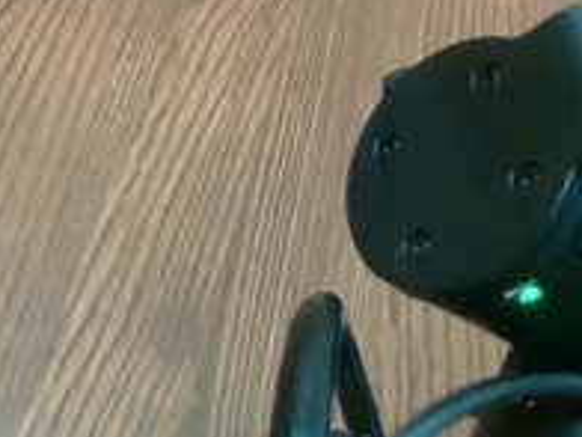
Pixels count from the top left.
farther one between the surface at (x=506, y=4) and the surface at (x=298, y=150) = The surface at (x=506, y=4)
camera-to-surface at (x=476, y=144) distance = 20.2 cm
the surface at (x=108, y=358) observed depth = 48.1 cm
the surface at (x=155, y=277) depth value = 51.8 cm
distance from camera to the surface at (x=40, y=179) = 54.2 cm
